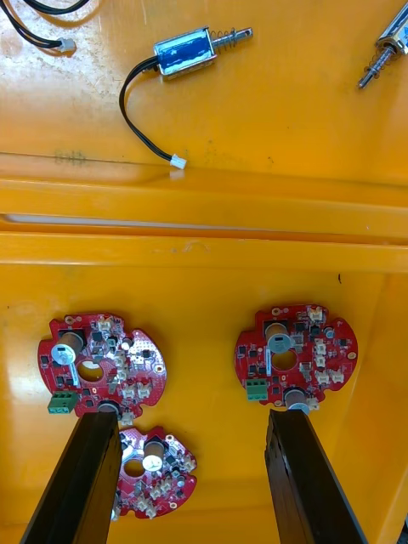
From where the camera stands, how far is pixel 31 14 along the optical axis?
16.7cm

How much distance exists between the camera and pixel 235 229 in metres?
0.154

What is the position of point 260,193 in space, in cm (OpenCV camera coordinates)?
(3.0, -3.2, 15.3)

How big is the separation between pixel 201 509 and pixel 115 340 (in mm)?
212

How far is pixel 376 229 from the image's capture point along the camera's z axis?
0.158 m

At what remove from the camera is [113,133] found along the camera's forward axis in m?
0.191

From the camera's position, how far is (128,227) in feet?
0.490

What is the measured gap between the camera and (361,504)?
26.8 centimetres

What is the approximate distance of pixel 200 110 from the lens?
0.628 ft

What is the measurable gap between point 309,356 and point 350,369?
0.111ft

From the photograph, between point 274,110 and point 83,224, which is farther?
point 274,110

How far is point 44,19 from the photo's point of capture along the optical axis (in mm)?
168

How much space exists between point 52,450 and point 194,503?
0.141 meters

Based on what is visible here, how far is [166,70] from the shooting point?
17.1 cm

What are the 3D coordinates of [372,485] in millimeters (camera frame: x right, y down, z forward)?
(137, 172, 256)

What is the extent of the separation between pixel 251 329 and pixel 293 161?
0.395 ft

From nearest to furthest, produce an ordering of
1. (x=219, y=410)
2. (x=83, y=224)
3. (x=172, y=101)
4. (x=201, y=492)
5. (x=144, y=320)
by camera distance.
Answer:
(x=83, y=224), (x=172, y=101), (x=144, y=320), (x=219, y=410), (x=201, y=492)

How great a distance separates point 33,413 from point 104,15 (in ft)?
0.888

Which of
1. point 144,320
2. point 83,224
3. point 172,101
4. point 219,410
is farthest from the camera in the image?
point 219,410

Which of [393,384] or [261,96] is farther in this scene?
[393,384]

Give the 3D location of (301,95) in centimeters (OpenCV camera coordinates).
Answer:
(6.2, -9.9, 19.4)

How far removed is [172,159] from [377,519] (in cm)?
30.0

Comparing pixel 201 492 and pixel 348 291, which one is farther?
pixel 201 492
